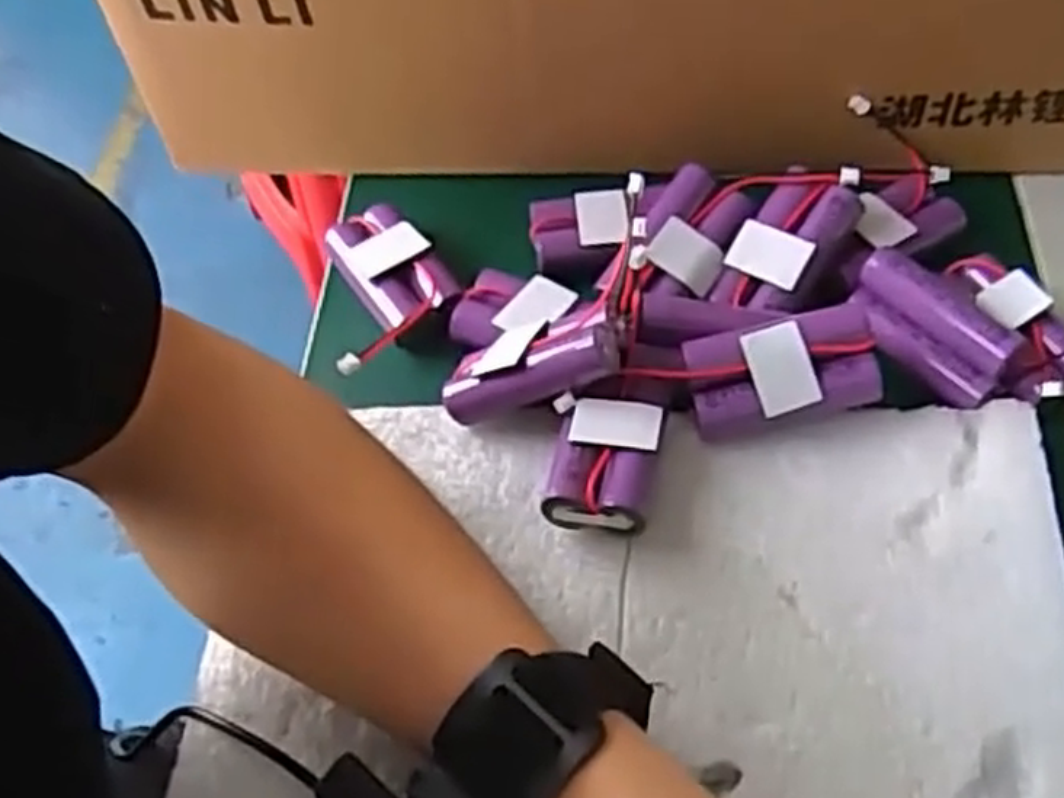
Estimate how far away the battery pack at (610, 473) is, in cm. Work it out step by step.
Edges: (614, 398), (590, 529)
Real size ≈ 4.6 cm
Size in pixels = sqrt((614 - 590)^2 + (529 - 398)^2) = 133 px
Focal length ≈ 1060 px
Distance = focal length * real size / size in pixels = 1060 * 4.6 / 133 = 36.7 cm
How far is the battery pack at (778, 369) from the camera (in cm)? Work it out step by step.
Edges: (690, 397), (874, 348)
Real size ≈ 6.8 cm
Size in pixels = sqrt((874 - 690)^2 + (397 - 348)^2) = 190 px
Distance = focal length * real size / size in pixels = 1060 * 6.8 / 190 = 37.9 cm
